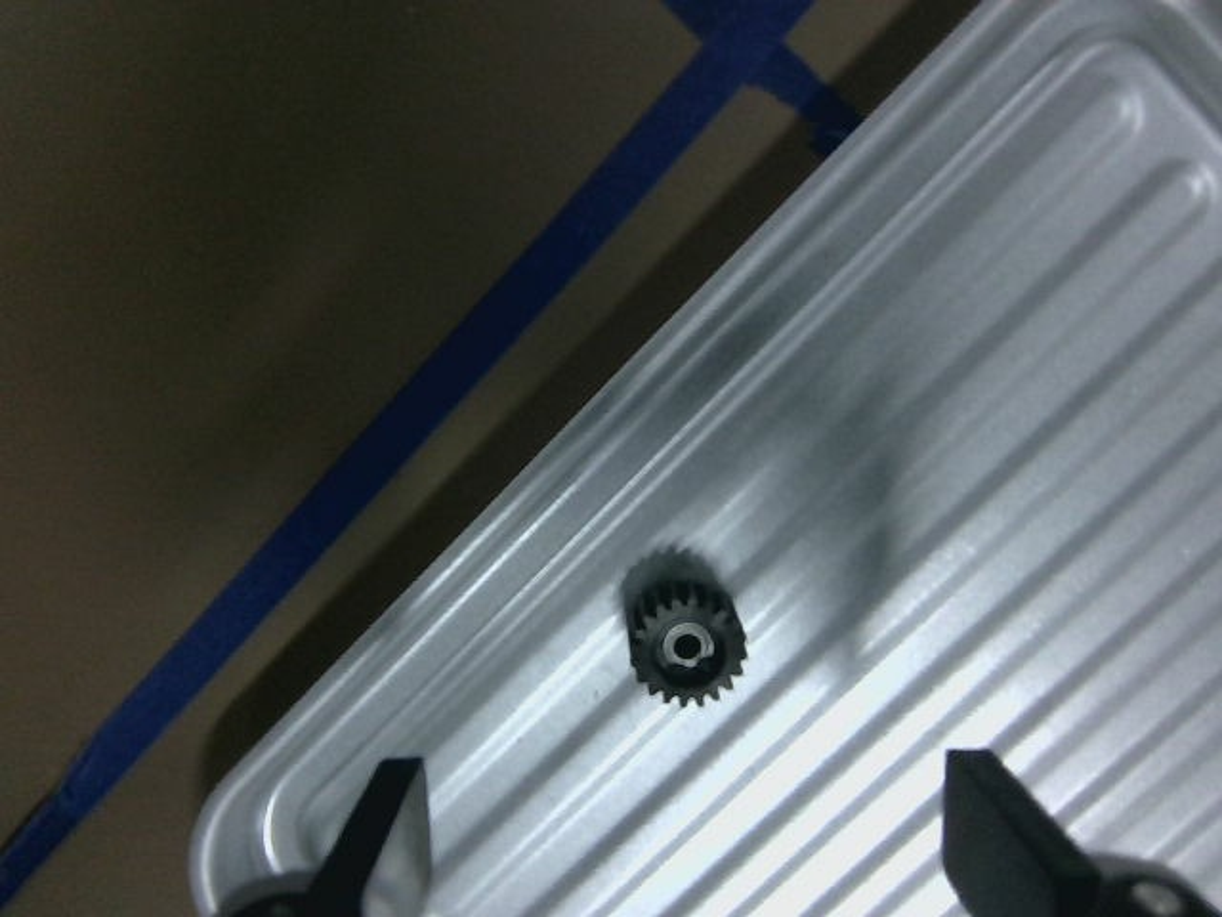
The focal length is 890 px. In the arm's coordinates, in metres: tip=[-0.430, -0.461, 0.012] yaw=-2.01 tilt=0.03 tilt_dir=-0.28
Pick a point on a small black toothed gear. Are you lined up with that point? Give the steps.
Small black toothed gear: at (684, 629)
Spot straight below the gripper: (675, 742)
Offset right in the picture ≈ 0.001 m
Offset up in the picture ≈ 0.026 m
Picture right, in the arm's axes = (cos(yaw), sin(yaw)) = (cos(-2.01), sin(-2.01)) = (-0.425, -0.905)
Picture up, in the arm's axes = (-sin(yaw), cos(yaw)) = (0.905, -0.425)
Move = offset right × picture right + offset up × picture up = 0.001 × (-0.425, -0.905) + 0.026 × (0.905, -0.425) = (0.023, -0.012) m
Target = tip + move = (-0.430, -0.461) + (0.023, -0.012) = (-0.407, -0.473) m
Length of the move = √(0.023² + (-0.012)²) = 0.026 m
Lined up (within 0.02 m)? 0.026 ≥ 0.02, so no
